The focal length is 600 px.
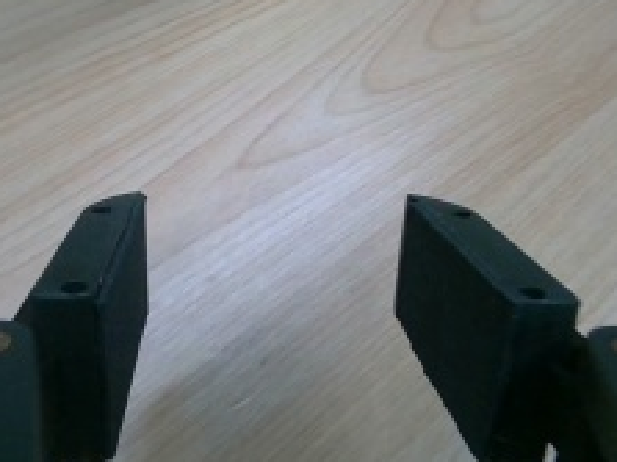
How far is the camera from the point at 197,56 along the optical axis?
175 millimetres

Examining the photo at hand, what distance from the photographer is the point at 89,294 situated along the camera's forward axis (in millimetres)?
68

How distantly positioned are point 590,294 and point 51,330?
0.122m

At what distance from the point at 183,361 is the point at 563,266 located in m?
0.091

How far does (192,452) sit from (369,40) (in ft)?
0.434

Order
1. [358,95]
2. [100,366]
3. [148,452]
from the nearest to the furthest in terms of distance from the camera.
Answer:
[100,366] < [148,452] < [358,95]

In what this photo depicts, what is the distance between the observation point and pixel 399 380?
129 mm

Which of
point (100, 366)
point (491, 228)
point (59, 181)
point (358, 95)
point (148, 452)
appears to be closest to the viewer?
point (100, 366)

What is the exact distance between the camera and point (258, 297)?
0.441 ft

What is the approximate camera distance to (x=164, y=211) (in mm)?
144

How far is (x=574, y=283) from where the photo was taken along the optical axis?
0.148 metres

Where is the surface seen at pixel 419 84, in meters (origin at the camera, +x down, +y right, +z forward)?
(-0.043, 0.031, 0.180)

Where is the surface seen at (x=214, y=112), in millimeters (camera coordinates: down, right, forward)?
(-33, -26, 164)

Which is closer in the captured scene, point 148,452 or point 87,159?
point 148,452

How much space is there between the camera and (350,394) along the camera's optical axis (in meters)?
0.126

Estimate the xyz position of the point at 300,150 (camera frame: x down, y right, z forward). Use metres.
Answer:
(-0.021, -0.003, 0.160)

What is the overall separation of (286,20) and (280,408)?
122 mm

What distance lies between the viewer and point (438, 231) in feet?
0.297

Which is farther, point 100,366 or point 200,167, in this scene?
point 200,167

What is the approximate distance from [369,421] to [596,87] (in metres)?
0.125

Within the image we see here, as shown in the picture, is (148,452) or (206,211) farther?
(206,211)

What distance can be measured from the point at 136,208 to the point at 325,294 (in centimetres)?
5.8

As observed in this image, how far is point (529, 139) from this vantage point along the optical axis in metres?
0.172
